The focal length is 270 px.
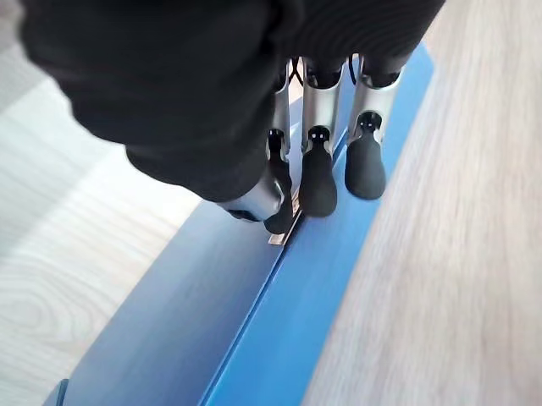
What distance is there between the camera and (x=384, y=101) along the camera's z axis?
116 mm

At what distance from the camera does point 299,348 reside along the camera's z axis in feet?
0.48

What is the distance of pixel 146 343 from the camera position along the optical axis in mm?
208

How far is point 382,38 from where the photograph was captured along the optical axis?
0.07m

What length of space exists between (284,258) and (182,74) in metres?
0.10

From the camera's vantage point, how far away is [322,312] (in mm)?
153

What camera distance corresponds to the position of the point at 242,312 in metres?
0.13

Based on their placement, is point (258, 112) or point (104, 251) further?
point (104, 251)

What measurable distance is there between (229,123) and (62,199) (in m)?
0.37

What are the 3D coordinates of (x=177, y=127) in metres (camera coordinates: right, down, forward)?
(-0.018, -0.020, 0.061)

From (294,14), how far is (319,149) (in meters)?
0.08

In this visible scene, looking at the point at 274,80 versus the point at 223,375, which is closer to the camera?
the point at 274,80

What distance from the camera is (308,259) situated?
0.15 metres

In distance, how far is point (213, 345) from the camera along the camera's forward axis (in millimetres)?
138

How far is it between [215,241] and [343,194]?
4.23 inches

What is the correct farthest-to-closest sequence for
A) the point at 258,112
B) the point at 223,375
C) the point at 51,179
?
1. the point at 51,179
2. the point at 223,375
3. the point at 258,112

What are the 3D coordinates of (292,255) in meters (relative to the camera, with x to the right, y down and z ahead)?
(0.018, 0.021, 0.140)

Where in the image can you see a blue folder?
(253, 330)
